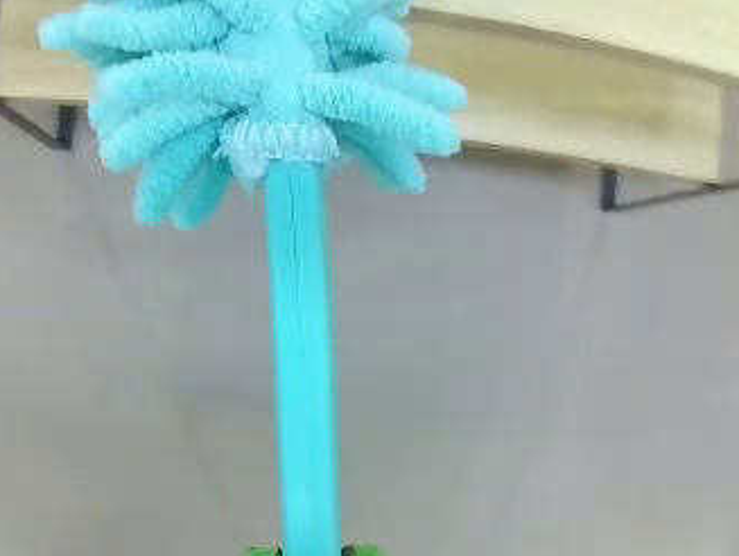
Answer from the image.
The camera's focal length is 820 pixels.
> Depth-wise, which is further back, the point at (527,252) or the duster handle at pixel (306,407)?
point at (527,252)
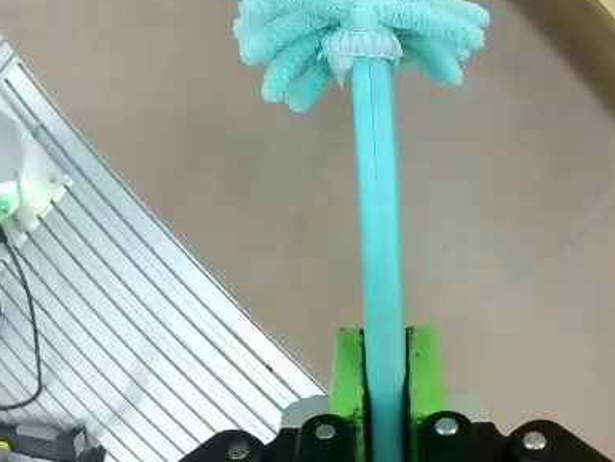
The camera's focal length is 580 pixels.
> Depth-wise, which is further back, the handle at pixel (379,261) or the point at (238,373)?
point at (238,373)
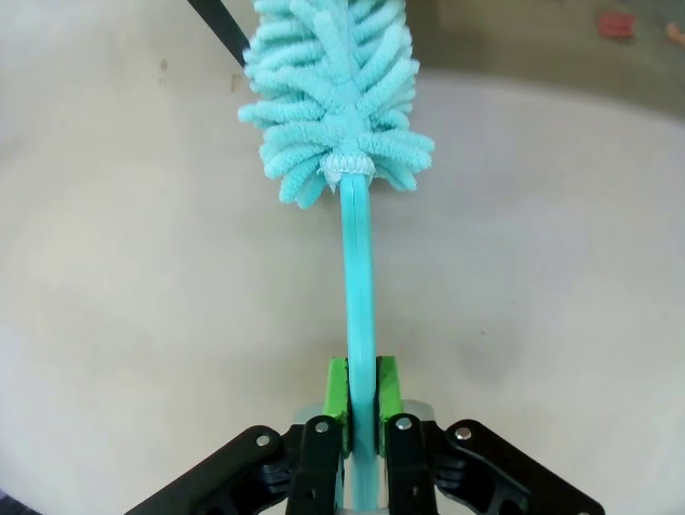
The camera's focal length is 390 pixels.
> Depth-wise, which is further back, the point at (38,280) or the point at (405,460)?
point at (38,280)
